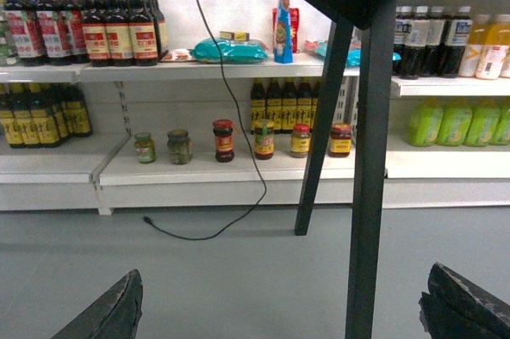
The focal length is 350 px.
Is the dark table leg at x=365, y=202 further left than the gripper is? No
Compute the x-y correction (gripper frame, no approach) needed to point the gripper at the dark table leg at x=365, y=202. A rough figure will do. Right by 15 centimeters, down by 19 centimeters
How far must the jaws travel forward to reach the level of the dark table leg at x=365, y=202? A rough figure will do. 36 centimeters
